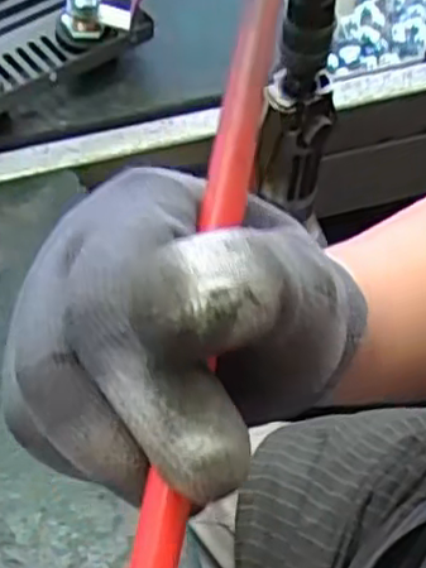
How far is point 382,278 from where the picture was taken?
0.334 metres

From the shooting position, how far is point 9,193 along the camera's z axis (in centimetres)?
50.1

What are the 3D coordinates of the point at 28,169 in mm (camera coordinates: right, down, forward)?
(-111, -66, 513)

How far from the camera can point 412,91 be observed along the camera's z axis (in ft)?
1.854

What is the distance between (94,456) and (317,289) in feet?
0.205

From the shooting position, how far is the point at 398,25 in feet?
2.296

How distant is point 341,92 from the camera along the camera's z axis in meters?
0.563

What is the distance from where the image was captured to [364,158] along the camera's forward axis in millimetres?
595

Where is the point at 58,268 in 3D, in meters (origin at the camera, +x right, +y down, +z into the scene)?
(-0.035, -0.003, 0.190)

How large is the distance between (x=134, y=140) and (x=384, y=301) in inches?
9.73

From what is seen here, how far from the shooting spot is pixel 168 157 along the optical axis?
538 millimetres

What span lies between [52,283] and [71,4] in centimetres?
37.9

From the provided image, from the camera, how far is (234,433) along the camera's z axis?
164 millimetres

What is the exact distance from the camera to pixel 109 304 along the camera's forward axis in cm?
16.4

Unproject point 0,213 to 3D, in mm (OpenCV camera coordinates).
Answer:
(-121, -38, 485)
